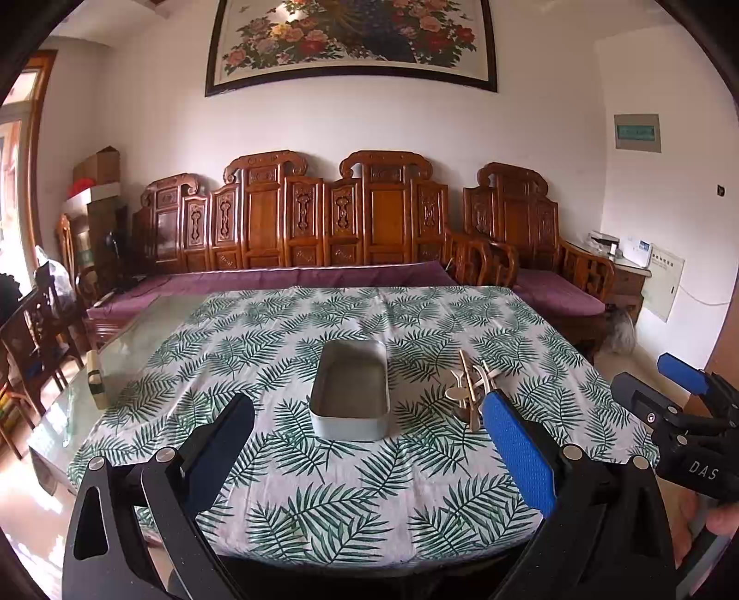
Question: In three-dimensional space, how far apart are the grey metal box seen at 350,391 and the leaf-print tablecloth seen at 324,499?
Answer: 0.7 feet

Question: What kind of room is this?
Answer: A living room

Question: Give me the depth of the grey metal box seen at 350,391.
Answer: 1.7 feet

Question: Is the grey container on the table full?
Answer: No, the container is empty.

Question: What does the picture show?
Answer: Robot gripper jaws are in front of a cloth-covered table holding an empty grey container and a small pile of utensils, with carved wooden seating behind it.

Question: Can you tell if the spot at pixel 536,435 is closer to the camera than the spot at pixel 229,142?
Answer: yes

